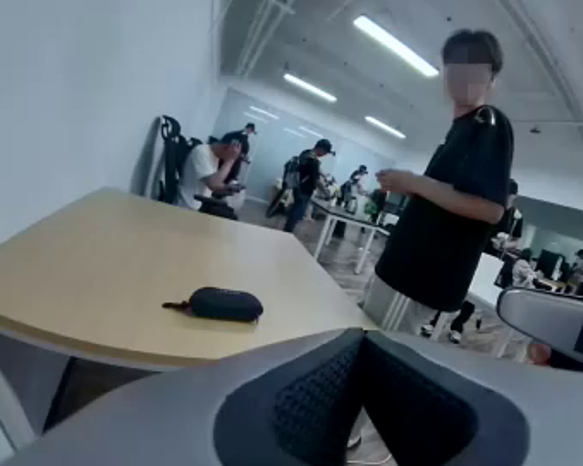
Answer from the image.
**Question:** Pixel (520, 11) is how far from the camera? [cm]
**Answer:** approx. 127.2 cm

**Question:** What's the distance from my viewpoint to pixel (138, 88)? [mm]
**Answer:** approx. 1176 mm

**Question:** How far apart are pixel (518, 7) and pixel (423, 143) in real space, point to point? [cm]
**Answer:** approx. 450.1 cm

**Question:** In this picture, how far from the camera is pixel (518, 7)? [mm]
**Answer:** approx. 1252 mm

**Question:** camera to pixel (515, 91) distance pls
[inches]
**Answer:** approx. 106.3 in

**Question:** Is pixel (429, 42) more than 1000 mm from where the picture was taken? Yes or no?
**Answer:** yes

